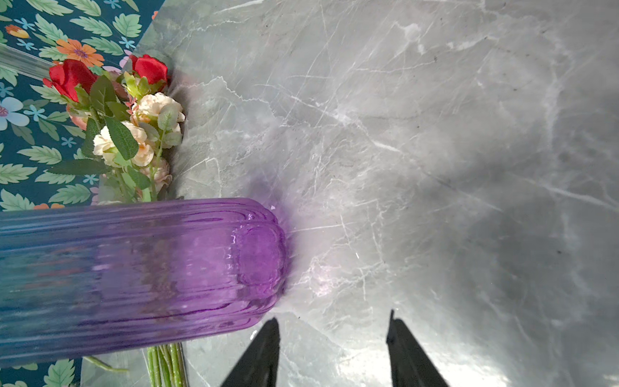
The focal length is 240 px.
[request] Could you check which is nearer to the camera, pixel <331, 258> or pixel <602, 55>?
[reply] I'd say pixel <602, 55>.
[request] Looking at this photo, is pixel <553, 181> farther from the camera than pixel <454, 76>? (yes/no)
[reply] No
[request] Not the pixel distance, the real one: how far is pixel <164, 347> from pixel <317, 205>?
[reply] Best guess: 27.8 centimeters.
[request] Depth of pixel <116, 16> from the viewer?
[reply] Estimated at 59.8 centimeters.
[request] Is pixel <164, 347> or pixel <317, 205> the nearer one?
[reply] Pixel <317, 205>, by the look of it.
